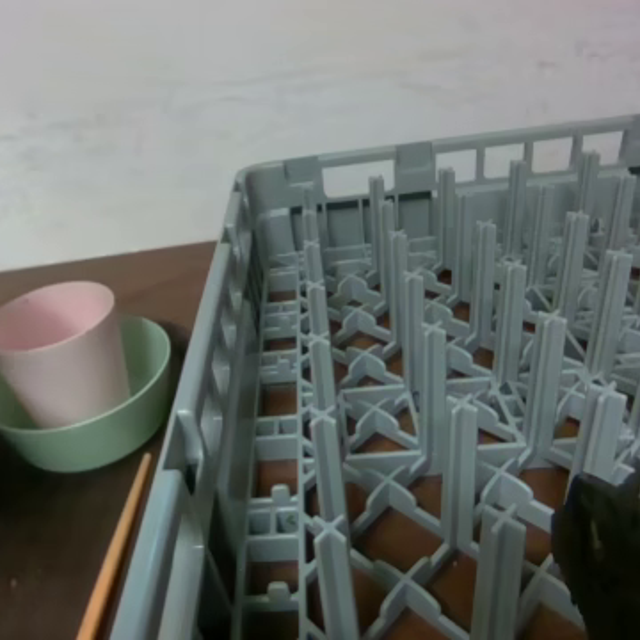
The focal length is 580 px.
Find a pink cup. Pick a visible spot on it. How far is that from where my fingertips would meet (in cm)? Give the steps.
Where the fingertips would meet: at (263, 529), depth ≈ 9.5 cm
Pink cup: at (79, 367), depth ≈ 30.9 cm
Forward = object depth − fingertip depth = 30.9 − 9.5 = 21.4 cm
Right of the fingertips ≈ -9.9 cm
Down from the fingertips ≈ -0.8 cm
Total distance = √(forward² + right² + down²) = √(21.4² + (-9.9)² + (-0.8)²) = 23.6 cm
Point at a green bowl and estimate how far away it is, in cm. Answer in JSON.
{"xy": [79, 447], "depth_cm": 31.6}
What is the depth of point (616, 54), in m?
0.533
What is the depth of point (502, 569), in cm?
19.2
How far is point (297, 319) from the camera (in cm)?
43.3
